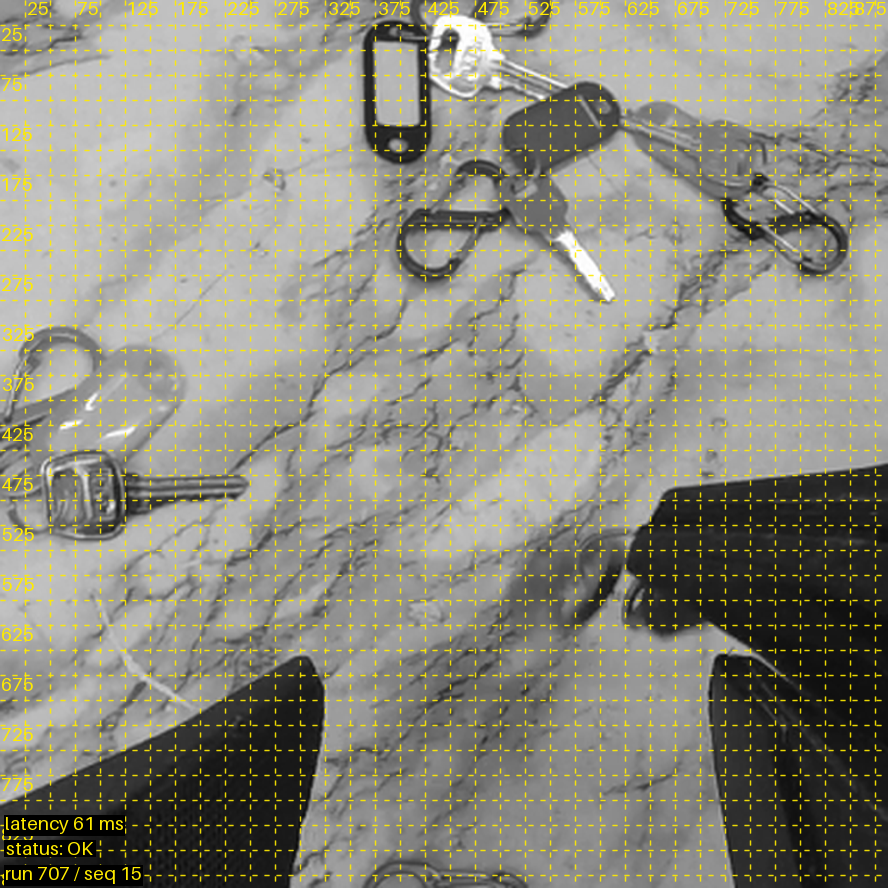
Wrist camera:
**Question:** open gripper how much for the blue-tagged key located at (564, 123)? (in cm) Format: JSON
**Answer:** {"result_cm": 2.3}

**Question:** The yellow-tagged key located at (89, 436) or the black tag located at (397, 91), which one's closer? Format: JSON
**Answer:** {"result": "yellow-tagged key"}

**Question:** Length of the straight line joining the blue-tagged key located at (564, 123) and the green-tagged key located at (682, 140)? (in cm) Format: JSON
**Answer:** {"result_cm": 4.5}

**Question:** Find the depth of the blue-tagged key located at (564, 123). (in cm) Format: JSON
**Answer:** {"result_cm": 31.2}

